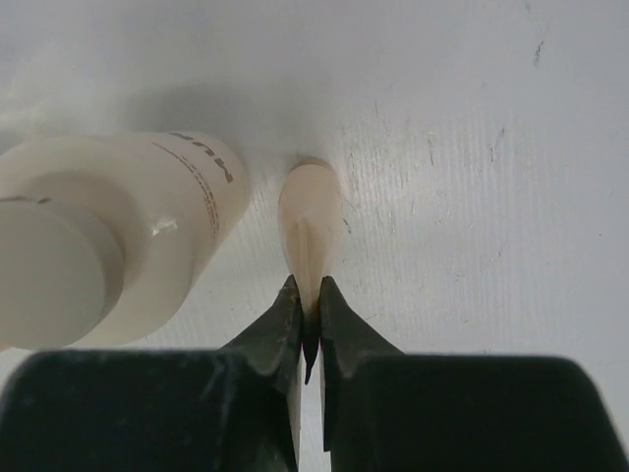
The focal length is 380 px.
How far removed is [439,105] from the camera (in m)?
0.227

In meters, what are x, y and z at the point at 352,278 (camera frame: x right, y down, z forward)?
(0.024, 0.027, 0.256)

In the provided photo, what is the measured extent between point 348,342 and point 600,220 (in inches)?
9.70

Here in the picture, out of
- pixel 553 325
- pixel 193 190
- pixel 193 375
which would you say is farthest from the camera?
pixel 553 325

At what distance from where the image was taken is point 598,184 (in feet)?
0.794

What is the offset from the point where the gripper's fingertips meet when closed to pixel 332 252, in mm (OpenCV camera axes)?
(12, -9, 98)

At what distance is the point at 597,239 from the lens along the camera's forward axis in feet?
0.828

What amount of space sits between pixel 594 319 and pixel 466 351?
9.3 centimetres

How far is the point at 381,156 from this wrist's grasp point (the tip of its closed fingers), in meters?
0.117

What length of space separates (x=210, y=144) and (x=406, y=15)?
131mm

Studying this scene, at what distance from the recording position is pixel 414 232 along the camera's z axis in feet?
0.815

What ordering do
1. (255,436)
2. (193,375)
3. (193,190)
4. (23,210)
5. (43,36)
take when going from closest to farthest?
(193,375)
(255,436)
(23,210)
(193,190)
(43,36)

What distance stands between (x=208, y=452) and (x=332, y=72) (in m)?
0.221

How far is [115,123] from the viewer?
0.741ft

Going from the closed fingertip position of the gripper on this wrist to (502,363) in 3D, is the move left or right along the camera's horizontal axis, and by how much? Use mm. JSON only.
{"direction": "right", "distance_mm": 18}

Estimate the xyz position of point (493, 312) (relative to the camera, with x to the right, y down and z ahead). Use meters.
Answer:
(0.124, 0.051, 0.266)

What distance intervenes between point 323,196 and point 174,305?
0.116m

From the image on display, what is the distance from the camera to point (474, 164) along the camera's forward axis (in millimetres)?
237

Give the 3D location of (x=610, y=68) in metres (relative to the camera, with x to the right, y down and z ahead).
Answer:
(0.174, -0.100, 0.223)

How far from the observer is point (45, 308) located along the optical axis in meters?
0.095

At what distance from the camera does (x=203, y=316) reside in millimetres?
262

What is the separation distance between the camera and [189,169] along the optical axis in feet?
0.462

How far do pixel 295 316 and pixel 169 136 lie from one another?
108 millimetres

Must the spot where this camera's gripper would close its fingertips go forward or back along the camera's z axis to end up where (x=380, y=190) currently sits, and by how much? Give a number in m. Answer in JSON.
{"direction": "forward", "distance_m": 0.091}

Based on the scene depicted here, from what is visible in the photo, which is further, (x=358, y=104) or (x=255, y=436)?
(x=358, y=104)

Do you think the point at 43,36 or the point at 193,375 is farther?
the point at 43,36

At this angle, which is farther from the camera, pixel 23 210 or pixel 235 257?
pixel 235 257
